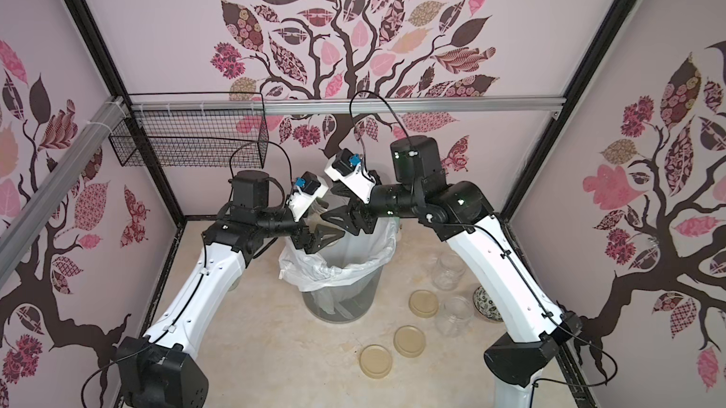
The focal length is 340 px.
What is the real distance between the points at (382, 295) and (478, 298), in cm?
27.5
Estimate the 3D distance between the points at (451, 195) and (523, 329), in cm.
21.1
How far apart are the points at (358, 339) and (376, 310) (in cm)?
10.4
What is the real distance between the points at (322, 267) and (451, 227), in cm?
32.5
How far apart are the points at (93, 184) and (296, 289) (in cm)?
54.9
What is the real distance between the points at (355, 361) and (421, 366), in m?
0.170
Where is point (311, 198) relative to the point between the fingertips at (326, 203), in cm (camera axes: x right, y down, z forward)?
-2.9, -0.7, -2.2
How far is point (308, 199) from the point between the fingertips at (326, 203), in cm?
4.0
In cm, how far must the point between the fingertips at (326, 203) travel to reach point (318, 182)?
5.0
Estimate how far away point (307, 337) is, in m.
0.947
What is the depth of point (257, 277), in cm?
105.7
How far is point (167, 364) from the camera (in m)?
0.423
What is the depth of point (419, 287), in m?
1.040
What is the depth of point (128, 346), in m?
0.436
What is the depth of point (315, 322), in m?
0.973
